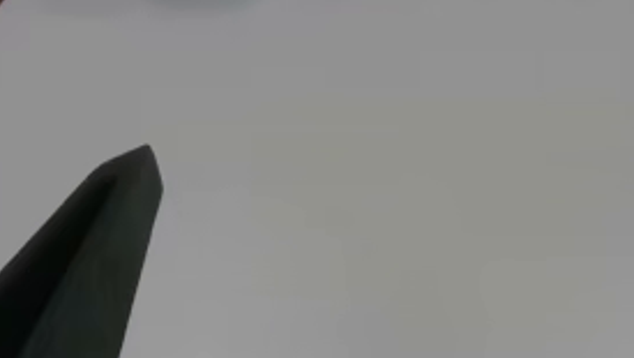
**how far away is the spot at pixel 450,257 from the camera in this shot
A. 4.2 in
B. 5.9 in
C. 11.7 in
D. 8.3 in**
C

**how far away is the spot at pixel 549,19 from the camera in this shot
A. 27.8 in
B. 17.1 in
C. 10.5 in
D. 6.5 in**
B

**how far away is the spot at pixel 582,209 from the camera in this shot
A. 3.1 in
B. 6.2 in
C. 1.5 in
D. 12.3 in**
D

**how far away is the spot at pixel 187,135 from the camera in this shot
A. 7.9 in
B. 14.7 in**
B

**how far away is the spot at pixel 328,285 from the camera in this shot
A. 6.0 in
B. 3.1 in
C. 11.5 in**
C

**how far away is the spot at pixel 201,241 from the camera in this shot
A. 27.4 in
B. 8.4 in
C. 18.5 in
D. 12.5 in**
D

